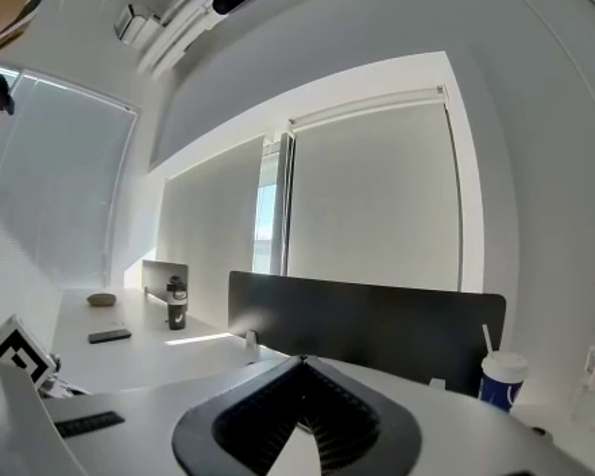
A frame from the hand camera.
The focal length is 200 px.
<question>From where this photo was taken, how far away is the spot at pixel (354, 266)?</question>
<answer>75.6 centimetres</answer>
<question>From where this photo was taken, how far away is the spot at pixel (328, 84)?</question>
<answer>73.0 centimetres</answer>
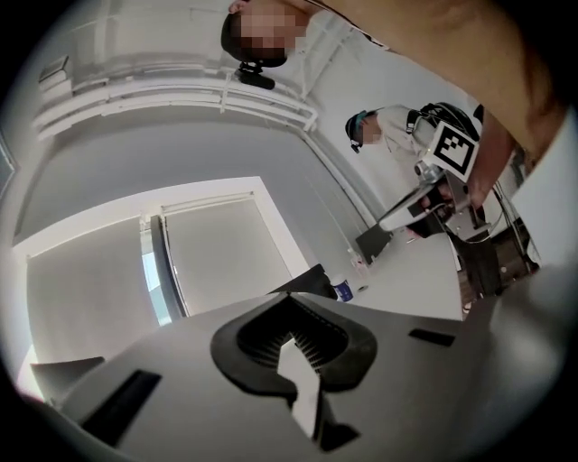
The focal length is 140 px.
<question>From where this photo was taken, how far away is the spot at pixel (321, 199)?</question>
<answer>128.3 centimetres</answer>
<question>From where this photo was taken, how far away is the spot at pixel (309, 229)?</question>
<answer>100.1 centimetres</answer>
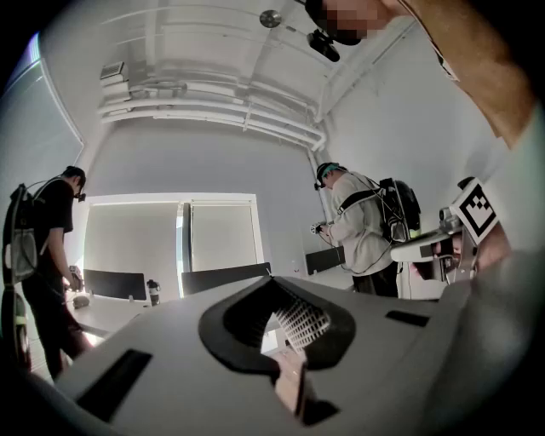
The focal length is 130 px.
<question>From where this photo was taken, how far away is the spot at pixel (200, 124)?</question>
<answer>151.5 centimetres</answer>
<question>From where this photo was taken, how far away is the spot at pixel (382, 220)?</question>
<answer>71.4 centimetres</answer>
